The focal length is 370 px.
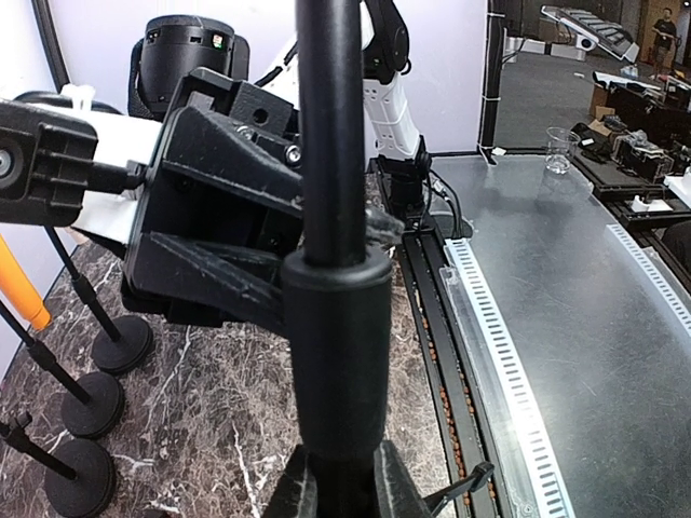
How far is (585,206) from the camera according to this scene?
67.6 cm

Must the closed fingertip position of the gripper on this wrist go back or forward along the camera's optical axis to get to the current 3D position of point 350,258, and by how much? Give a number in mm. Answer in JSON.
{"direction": "back", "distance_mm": 38}

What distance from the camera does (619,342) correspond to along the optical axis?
0.42 m

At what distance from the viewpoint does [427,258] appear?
599mm

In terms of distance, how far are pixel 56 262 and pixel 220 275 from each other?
80.6 cm

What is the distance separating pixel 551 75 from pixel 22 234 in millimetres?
5486

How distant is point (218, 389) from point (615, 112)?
3946 millimetres

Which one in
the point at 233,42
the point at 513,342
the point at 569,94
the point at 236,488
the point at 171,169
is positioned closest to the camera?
the point at 171,169

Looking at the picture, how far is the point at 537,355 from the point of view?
0.43 m

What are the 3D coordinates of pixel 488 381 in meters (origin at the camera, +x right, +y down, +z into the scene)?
(0.188, 0.150, 0.417)

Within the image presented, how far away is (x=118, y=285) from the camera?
2.005 feet

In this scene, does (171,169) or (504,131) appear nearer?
(171,169)

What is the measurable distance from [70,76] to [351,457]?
102.7 cm

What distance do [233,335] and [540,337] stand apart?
0.43m

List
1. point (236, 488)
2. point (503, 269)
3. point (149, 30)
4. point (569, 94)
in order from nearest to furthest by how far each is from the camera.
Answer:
point (149, 30) < point (236, 488) < point (503, 269) < point (569, 94)

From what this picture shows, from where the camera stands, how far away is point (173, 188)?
0.11 m

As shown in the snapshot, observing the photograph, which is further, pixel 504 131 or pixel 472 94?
pixel 504 131

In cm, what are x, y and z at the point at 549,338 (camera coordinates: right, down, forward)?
(29.6, 10.8, 45.2)

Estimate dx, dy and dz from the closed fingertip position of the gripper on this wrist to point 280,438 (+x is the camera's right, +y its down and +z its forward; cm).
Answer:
(-6.8, 15.0, 29.7)

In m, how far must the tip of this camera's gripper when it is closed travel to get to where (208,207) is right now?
0.09

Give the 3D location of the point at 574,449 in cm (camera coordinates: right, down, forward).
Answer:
(27.6, 21.9, 33.0)

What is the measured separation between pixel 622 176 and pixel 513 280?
106.60 inches

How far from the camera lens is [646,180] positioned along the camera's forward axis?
7.391 ft

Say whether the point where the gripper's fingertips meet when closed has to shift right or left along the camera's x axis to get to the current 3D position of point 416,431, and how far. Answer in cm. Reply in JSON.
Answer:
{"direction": "right", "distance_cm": 8.7}

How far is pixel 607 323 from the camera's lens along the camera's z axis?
45.3 centimetres

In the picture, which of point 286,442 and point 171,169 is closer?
point 171,169

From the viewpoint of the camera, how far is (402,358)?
0.46 meters
